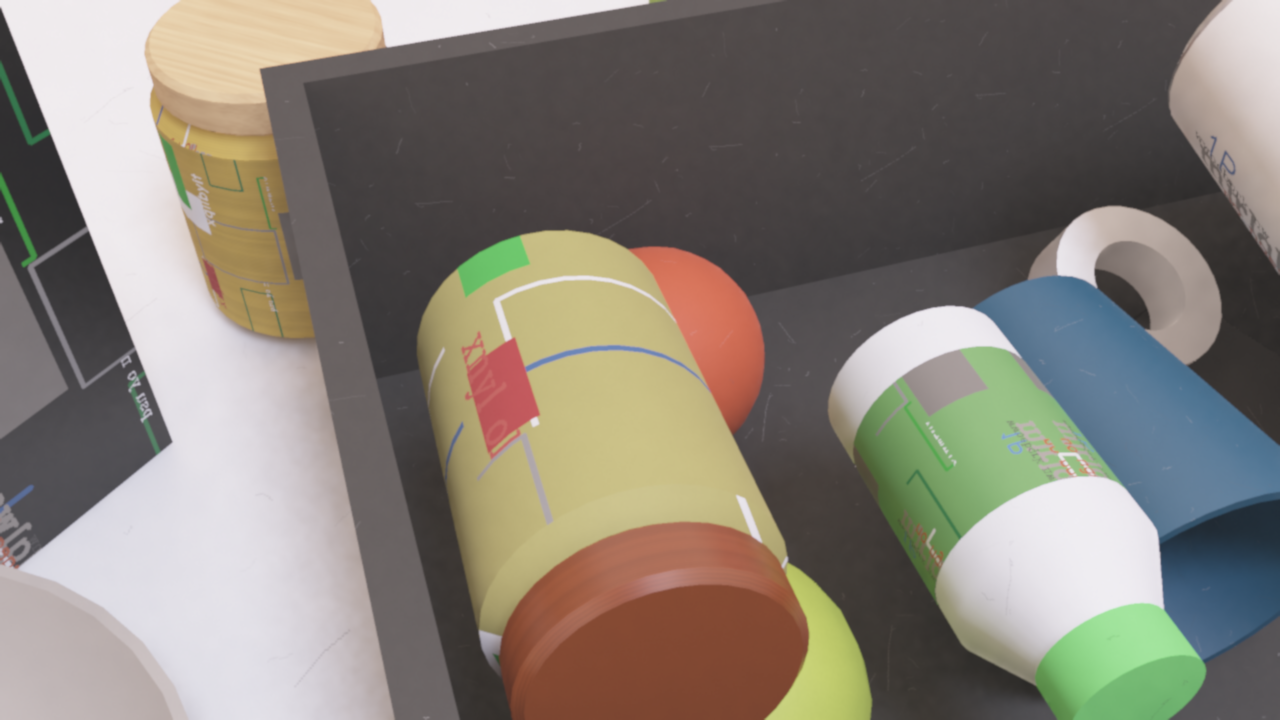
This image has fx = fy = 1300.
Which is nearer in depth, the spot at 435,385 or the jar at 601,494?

The jar at 601,494 is closer.

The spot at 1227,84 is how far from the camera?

Around 33.6 centimetres.

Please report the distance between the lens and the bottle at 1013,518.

Somewhere near 26.7 centimetres.

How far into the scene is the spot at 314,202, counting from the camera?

Maybe 31.3 centimetres.

